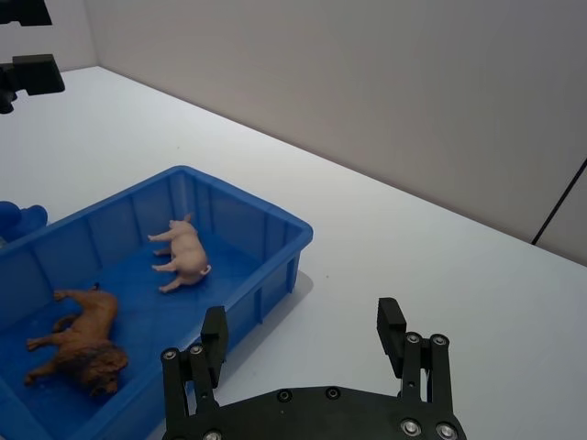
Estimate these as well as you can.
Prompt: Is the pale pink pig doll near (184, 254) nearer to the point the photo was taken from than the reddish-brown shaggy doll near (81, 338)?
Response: No

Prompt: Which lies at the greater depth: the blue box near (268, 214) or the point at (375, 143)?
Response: The point at (375, 143)

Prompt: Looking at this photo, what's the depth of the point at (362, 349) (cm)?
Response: 31.2 centimeters

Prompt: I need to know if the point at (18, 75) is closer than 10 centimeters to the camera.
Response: No

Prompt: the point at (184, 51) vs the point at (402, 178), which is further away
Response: The point at (184, 51)

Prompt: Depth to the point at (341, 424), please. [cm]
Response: 10.1 centimeters

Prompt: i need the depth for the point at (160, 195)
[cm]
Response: 37.9 centimeters

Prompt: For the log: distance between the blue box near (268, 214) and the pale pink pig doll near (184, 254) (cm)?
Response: 8.8 centimeters

